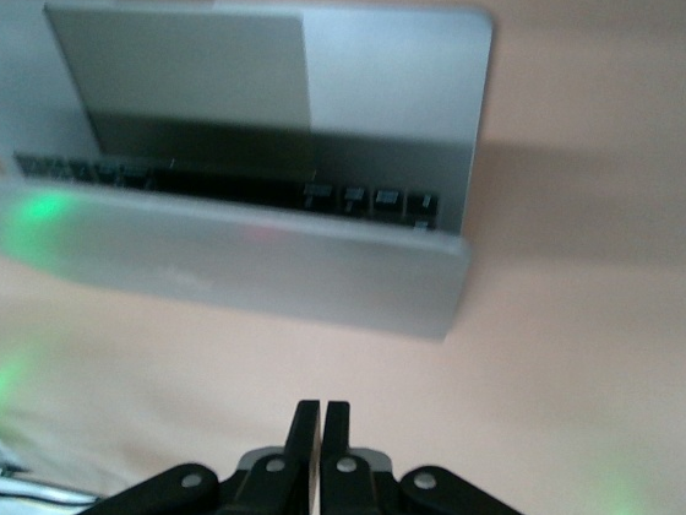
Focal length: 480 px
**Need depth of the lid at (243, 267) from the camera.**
12.9 inches

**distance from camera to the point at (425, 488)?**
4.1 inches

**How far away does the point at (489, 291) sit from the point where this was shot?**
11.8 inches

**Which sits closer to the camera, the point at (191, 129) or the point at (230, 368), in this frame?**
the point at (191, 129)

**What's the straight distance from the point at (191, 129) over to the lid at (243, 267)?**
4.0 inches

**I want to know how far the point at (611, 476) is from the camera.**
15.9 inches

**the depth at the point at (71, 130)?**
11.2 inches

